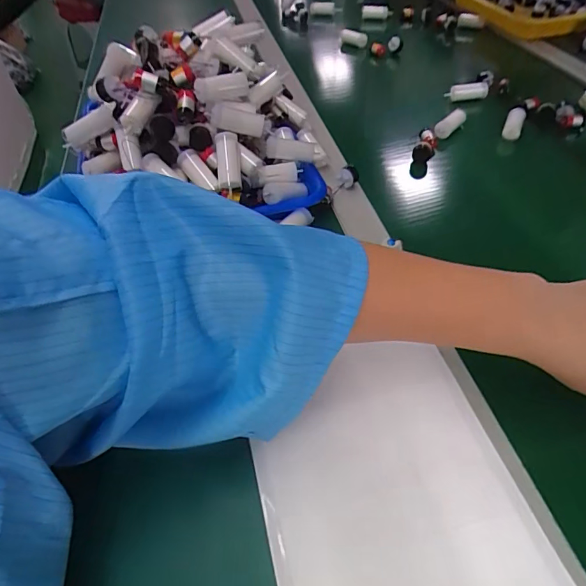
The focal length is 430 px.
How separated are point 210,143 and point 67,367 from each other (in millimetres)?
268

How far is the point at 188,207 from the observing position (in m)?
0.227

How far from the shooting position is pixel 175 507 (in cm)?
26.4

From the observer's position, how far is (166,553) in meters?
0.259

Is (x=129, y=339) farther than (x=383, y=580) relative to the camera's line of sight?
No

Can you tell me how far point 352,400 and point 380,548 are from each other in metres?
0.086

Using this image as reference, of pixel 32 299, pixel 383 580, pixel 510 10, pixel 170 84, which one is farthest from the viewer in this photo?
pixel 510 10

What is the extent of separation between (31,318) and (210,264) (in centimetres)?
9.0

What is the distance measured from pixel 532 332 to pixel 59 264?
245 mm

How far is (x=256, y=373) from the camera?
0.776 feet

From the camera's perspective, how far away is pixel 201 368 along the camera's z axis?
0.763 ft

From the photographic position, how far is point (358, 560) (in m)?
0.242

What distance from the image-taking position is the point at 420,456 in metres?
0.268

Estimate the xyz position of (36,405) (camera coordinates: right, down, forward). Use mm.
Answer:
(-111, 48, 186)

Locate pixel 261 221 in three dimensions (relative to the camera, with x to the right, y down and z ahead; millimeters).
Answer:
(-17, -38, 226)

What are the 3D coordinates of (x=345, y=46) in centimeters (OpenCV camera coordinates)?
(9.2, -43.5, 75.9)

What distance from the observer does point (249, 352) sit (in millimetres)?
239

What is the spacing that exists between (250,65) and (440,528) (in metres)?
0.428

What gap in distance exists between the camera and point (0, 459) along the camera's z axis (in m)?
0.174

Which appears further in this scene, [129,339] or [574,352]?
[574,352]

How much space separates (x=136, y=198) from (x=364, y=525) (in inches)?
8.73

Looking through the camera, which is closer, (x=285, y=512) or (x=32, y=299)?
(x=32, y=299)

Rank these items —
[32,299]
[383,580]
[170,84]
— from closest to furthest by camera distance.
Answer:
[32,299] < [383,580] < [170,84]
